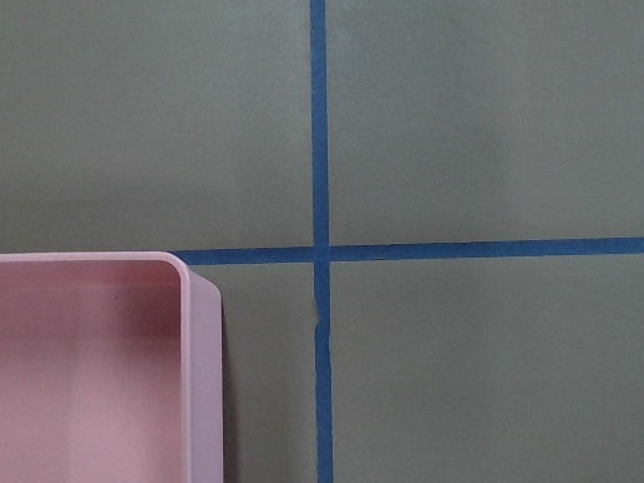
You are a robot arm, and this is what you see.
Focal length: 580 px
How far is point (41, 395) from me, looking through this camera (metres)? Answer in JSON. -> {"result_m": 0.373}
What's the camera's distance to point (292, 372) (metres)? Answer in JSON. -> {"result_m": 0.370}
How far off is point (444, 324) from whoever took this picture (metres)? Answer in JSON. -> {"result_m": 0.369}
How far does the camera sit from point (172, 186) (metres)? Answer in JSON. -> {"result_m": 0.387}
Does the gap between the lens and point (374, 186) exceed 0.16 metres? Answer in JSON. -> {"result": true}
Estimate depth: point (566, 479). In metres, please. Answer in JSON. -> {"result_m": 0.355}
